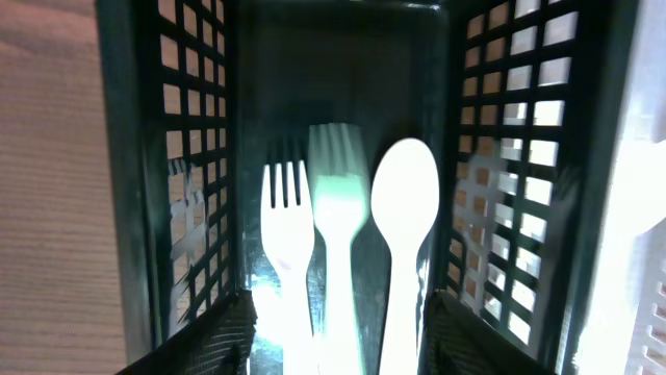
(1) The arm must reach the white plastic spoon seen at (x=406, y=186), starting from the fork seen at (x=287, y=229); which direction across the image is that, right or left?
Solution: Right.
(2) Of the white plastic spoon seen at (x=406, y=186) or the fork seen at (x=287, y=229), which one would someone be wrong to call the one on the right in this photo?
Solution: The fork.
